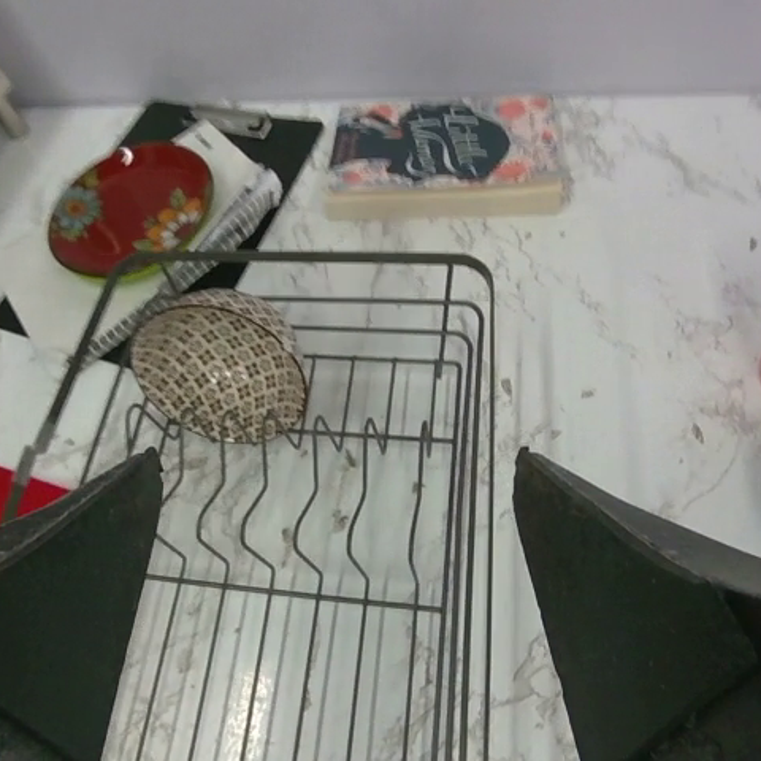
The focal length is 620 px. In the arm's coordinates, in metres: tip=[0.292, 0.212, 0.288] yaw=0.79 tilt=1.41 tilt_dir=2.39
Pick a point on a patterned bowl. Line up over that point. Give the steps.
Patterned bowl: pixel (225, 376)
Going straight down, the gripper lands at: (418, 643)
Gap right in the picture ≈ -0.105 m
Gap up in the picture ≈ 0.147 m
Picture right, in the arm's axes = (cos(yaw), sin(yaw)) = (cos(0.79), sin(0.79)) = (0.704, 0.710)
Picture up, in the arm's axes = (-sin(yaw), cos(yaw)) = (-0.710, 0.704)
Move = gap right * picture right + gap up * picture up = -0.105 * (0.704, 0.710) + 0.147 * (-0.710, 0.704) = (-0.178, 0.029) m
New position = tip + move = (0.292, 0.212) + (-0.178, 0.029) = (0.114, 0.241) m
Distance to move = sqrt((-0.178)^2 + 0.029^2) = 0.180 m
Lined up already (within 0.02 m)? 0.180 >= 0.02, so no
